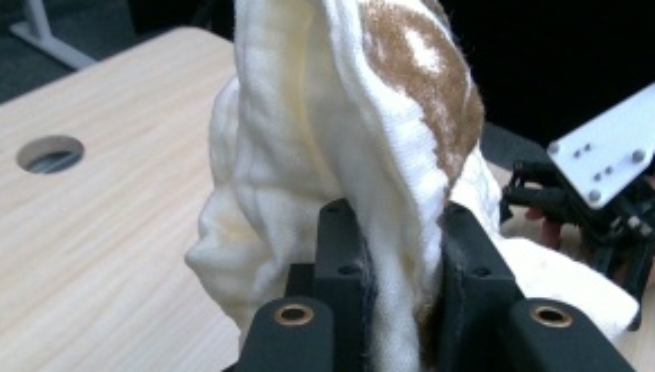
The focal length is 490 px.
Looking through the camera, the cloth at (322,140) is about 99 mm away.
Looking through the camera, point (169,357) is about 298 mm away.
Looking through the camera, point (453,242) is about 86 mm away.
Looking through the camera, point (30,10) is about 1808 mm away.
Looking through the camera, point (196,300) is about 329 mm away.
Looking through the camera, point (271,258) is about 121 mm away.
